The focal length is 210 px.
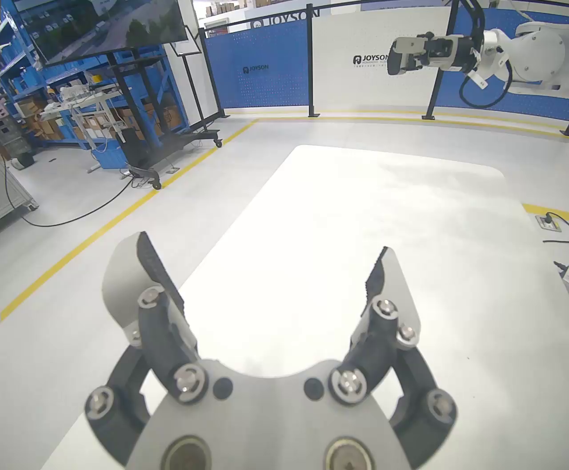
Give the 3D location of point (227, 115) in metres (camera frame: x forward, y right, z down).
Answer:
(3.502, -0.739, -2.048)

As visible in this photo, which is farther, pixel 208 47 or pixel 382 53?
pixel 208 47

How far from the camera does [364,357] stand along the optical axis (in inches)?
2.67

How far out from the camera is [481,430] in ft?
0.637

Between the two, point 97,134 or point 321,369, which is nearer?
point 321,369

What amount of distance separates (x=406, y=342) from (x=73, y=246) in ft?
6.645

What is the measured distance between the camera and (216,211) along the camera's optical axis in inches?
61.45

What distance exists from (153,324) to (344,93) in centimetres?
330.3

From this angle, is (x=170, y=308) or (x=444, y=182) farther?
(x=444, y=182)

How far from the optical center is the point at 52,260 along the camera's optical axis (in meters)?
1.381

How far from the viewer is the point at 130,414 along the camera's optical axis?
0.065 meters

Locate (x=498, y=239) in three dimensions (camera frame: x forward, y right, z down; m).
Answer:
(0.376, 0.431, 0.001)

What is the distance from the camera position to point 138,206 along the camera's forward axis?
5.712 ft

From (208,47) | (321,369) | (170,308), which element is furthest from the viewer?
(208,47)

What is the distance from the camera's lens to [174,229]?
1.461m

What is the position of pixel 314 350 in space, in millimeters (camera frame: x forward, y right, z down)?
(275, 56, 146)

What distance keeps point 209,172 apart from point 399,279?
7.114ft

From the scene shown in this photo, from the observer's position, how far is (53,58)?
1.182m

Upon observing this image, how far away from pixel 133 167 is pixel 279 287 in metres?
2.183

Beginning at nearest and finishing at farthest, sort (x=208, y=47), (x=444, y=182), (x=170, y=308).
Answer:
(x=170, y=308)
(x=444, y=182)
(x=208, y=47)

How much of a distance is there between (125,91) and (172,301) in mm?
2435

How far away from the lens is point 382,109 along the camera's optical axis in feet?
8.456

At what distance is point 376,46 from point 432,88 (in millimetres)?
774
